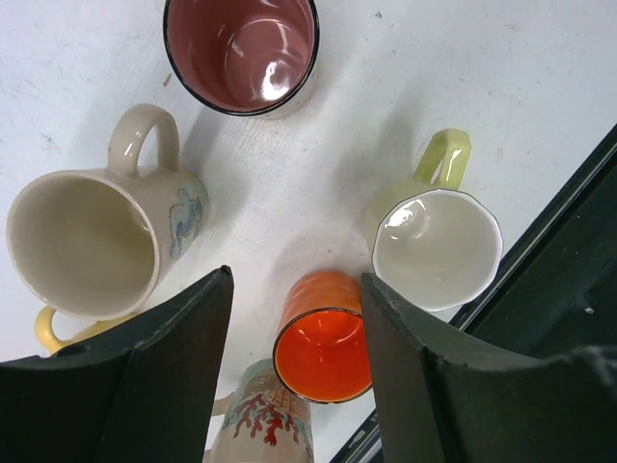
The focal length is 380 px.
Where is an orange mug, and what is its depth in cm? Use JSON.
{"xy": [320, 356], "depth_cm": 35.0}
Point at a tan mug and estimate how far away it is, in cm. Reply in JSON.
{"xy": [97, 235], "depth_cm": 28.1}
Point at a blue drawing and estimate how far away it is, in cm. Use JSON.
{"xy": [185, 212], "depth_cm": 27.4}
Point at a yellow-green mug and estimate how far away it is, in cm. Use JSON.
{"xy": [52, 342], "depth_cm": 29.0}
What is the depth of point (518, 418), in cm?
4.3
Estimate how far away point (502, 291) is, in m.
0.37
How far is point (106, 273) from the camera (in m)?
0.27
